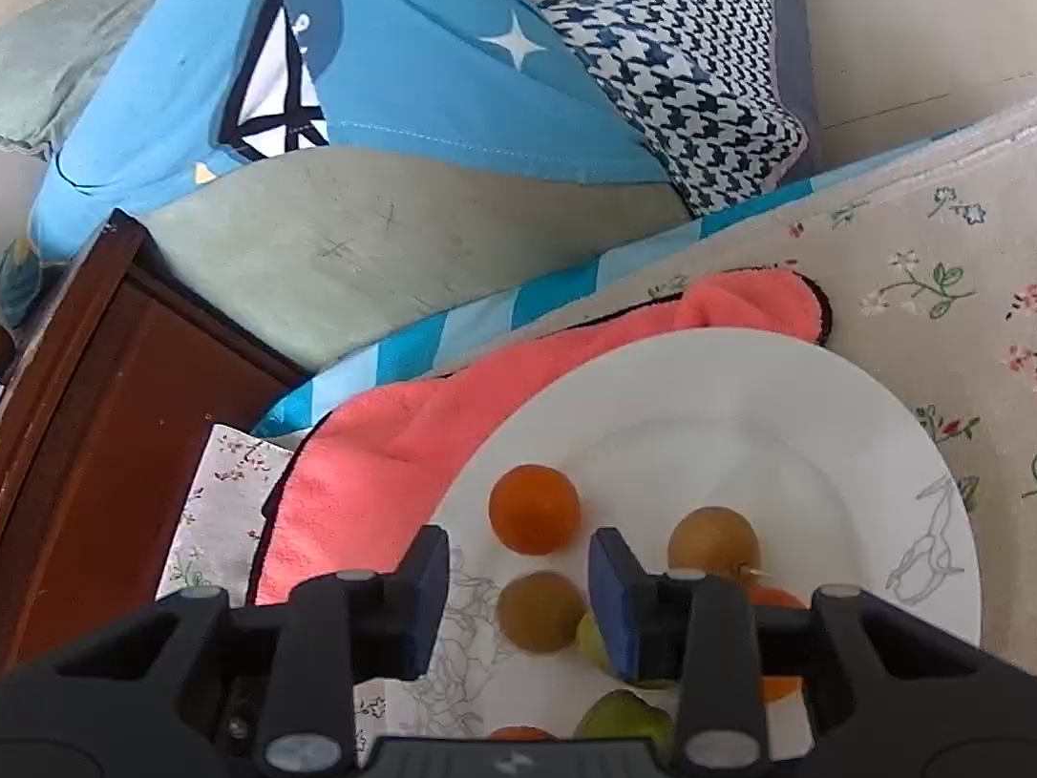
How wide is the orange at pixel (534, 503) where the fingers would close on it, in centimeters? approximately 3.2 centimeters
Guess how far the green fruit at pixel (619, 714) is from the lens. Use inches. approximately 7.0 inches
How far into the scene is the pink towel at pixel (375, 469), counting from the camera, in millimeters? approximately 318 millimeters
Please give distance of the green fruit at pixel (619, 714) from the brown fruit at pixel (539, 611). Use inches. approximately 1.8 inches
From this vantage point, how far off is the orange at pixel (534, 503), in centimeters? approximately 24.0 centimeters
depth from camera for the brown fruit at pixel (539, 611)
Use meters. approximately 0.214 meters
